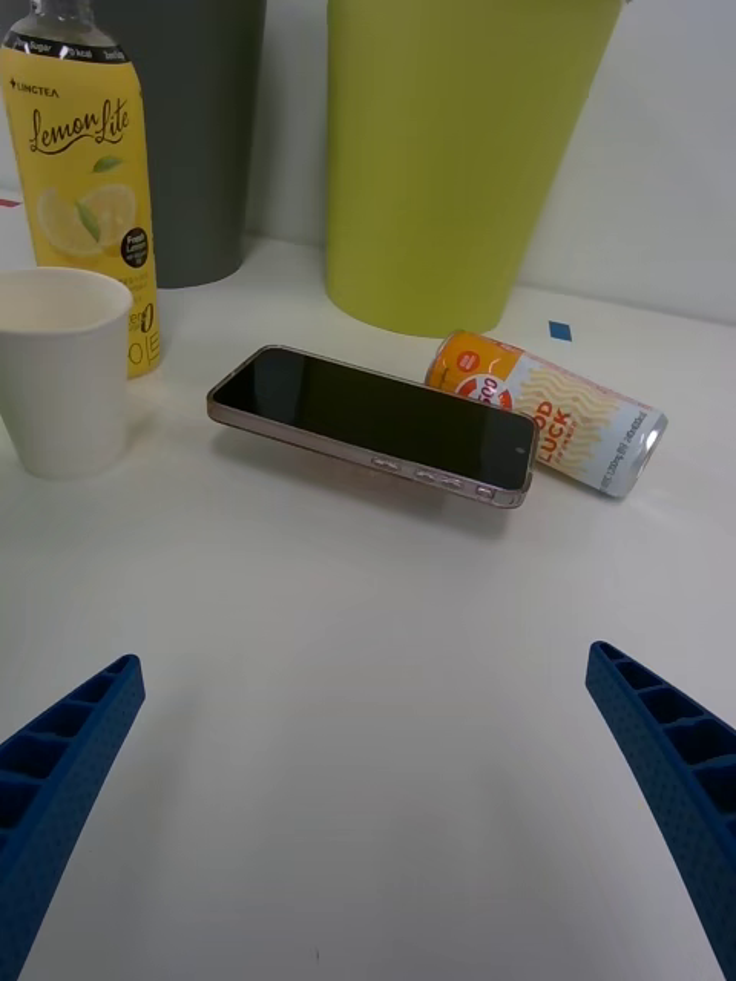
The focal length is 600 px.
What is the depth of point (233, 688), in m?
0.219
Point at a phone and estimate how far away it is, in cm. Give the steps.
Position in the image: (489, 454)
Opposite edges: (225, 378), (530, 466)
Size in pixels = sqrt((530 - 225)^2 + (466 - 378)^2) = 317 px
Actual size: about 16.1 cm
Distance from the camera = focal length * actual size / size in pixels = 600 * 16.1 / 317 = 30.5 cm
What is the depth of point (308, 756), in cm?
20.4
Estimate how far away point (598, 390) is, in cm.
33.0
